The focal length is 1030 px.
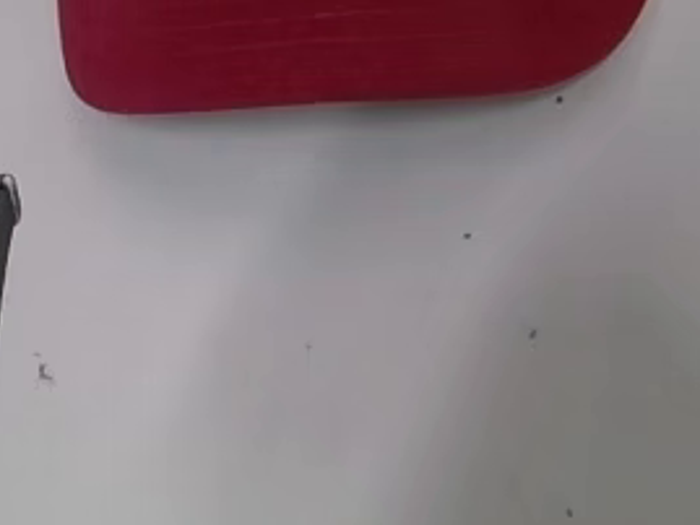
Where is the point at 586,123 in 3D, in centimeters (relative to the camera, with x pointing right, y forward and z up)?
(4.8, 21.7, 2.9)

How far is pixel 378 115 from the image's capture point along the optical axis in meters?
0.23

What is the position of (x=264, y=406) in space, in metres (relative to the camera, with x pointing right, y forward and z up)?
(-0.016, 0.197, -0.027)

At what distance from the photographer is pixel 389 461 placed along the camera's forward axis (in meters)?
0.19

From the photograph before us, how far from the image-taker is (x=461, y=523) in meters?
0.18

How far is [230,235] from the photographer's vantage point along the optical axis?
21.9 centimetres

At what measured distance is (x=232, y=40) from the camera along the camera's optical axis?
227mm

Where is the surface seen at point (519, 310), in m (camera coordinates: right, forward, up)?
(0.031, 0.197, -0.008)

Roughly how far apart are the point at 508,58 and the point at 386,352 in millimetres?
68

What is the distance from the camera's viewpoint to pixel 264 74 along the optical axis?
22.3cm

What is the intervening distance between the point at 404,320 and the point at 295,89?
0.06m

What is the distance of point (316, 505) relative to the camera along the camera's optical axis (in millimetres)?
186

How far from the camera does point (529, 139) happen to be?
21.8cm

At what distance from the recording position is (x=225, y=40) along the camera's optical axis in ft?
0.75
